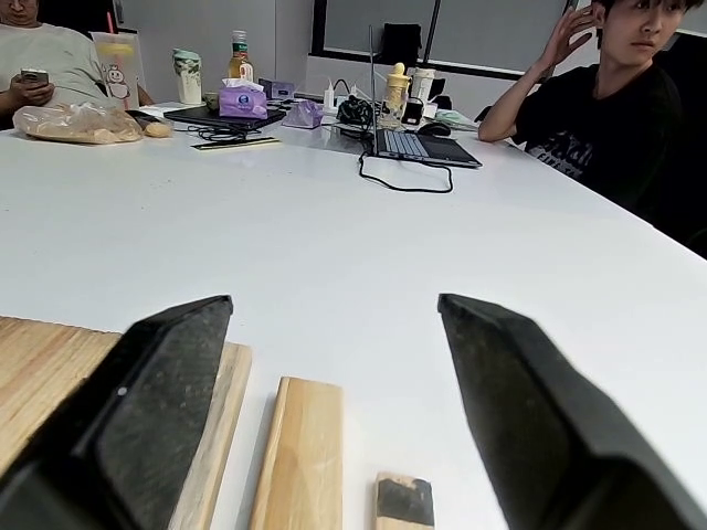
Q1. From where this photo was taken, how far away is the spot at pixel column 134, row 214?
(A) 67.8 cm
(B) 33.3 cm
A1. B

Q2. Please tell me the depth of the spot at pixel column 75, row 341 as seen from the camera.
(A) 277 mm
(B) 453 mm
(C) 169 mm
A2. C

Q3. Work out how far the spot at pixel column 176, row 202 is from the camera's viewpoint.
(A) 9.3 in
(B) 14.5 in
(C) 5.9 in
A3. B

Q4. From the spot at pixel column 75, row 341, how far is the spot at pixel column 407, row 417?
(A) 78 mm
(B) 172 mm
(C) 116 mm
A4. B

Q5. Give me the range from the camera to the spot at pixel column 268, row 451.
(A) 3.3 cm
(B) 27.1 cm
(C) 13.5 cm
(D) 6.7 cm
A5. C

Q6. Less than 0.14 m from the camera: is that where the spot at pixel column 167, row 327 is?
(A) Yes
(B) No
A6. A

